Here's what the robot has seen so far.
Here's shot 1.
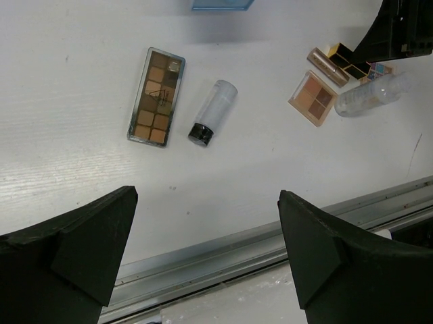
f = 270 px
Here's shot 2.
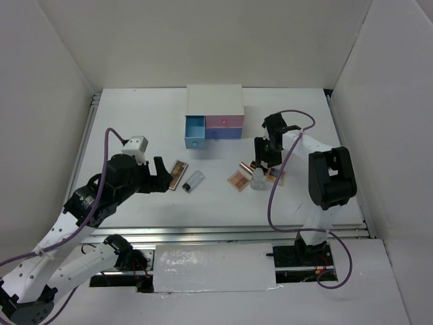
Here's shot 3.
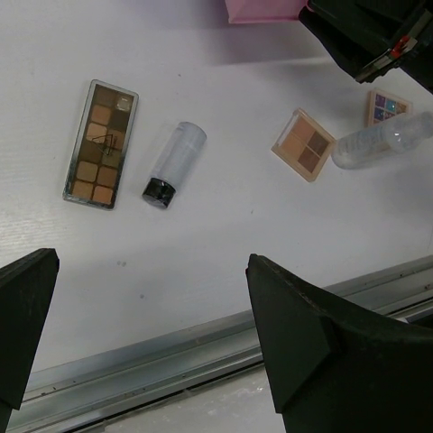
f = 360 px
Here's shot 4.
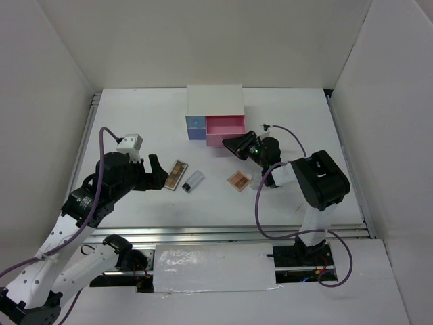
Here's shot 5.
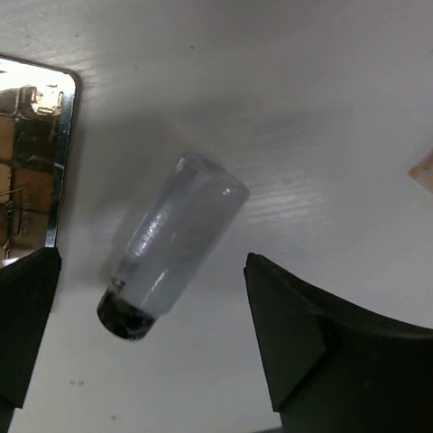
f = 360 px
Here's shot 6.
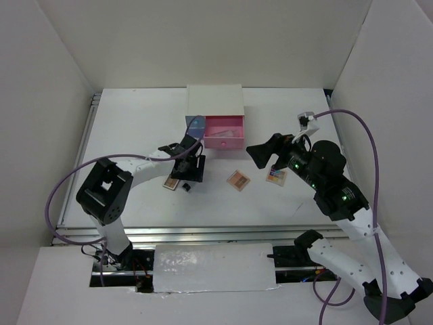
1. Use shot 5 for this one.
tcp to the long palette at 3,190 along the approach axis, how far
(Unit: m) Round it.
0.03
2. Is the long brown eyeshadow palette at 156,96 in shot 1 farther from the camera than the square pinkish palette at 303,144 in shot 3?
no
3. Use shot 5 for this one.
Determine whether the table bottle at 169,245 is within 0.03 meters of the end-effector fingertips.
yes
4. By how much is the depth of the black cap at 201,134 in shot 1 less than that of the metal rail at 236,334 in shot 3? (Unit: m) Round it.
0.05
